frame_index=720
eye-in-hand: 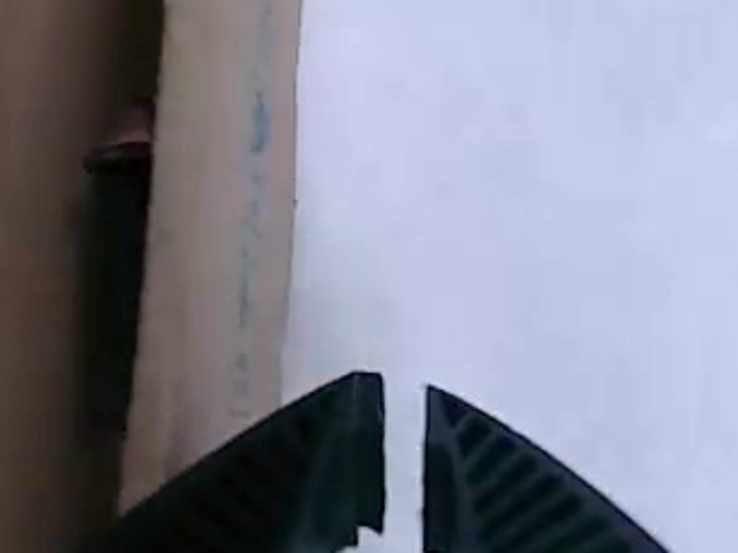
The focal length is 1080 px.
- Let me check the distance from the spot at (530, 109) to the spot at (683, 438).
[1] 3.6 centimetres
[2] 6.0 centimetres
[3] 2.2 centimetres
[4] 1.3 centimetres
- [2]
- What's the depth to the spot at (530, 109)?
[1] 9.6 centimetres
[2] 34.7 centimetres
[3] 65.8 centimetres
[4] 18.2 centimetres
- [4]
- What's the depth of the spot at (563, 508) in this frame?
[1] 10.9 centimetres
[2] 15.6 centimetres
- [1]
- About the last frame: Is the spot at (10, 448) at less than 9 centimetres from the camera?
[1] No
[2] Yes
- [1]
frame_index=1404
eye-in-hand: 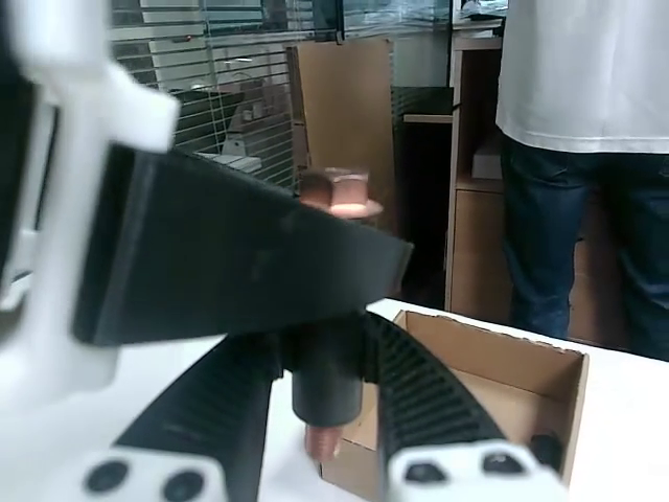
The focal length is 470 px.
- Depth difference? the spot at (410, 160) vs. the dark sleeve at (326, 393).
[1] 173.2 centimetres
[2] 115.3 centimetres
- [1]
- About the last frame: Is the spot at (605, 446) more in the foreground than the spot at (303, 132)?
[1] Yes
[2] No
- [1]
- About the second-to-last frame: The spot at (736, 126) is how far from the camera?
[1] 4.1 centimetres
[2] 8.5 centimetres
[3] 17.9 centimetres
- [3]
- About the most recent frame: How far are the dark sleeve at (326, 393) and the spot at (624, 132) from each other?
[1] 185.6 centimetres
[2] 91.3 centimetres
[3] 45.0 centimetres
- [2]
